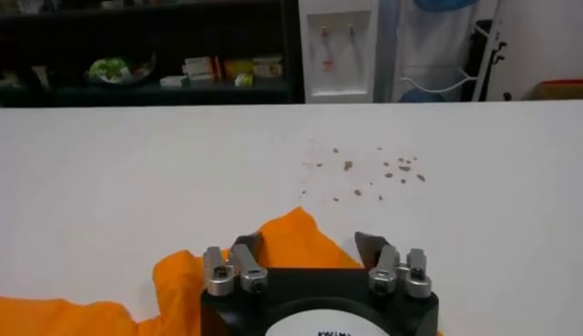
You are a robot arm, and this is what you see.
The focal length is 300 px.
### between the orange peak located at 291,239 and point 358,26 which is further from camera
Point 358,26

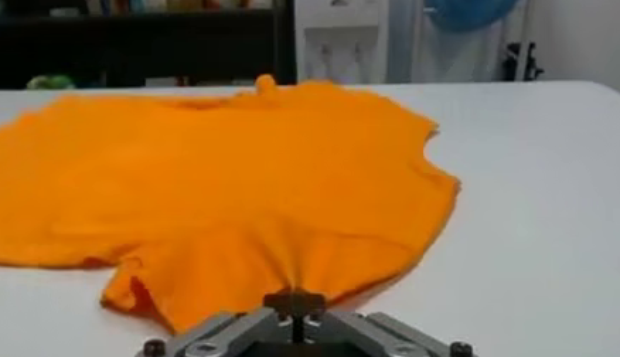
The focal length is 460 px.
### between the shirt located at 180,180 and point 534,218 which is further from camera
The shirt located at 180,180

